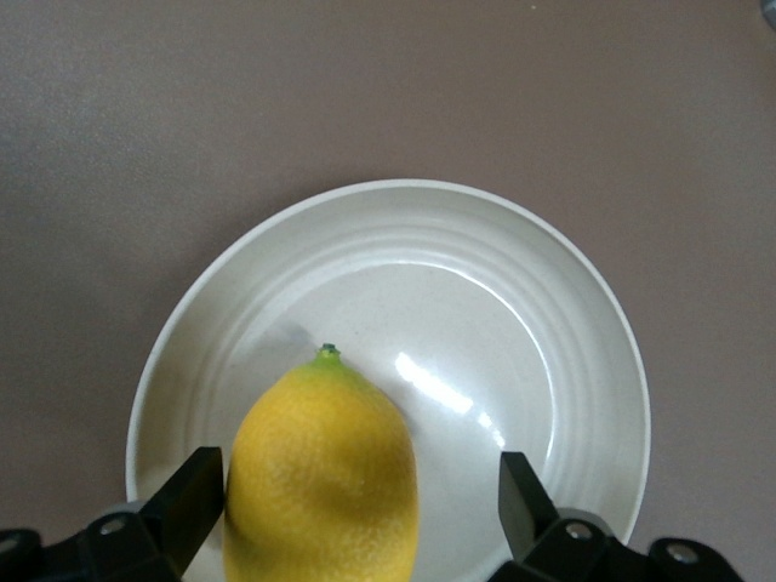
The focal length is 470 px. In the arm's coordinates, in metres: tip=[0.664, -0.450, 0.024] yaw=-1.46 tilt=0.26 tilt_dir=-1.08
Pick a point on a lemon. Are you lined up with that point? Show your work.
Lemon: at (321, 479)
Where the gripper would land: (362, 473)
Error right in the picture ≈ -0.016 m
Error up in the picture ≈ 0.011 m
Picture right, in the arm's axes = (cos(yaw), sin(yaw)) = (cos(-1.46), sin(-1.46)) = (0.111, -0.994)
Picture up, in the arm's axes = (-sin(yaw), cos(yaw)) = (0.994, 0.111)
Move = error right × picture right + error up × picture up = -0.016 × (0.111, -0.994) + 0.011 × (0.994, 0.111) = (0.009, 0.017) m
Target = tip + move = (0.664, -0.450) + (0.009, 0.017) = (0.673, -0.433) m
Length of the move = √(0.009² + 0.017²) = 0.019 m
Lined up (within 0.02 m)? 0.019 < 0.02, so yes
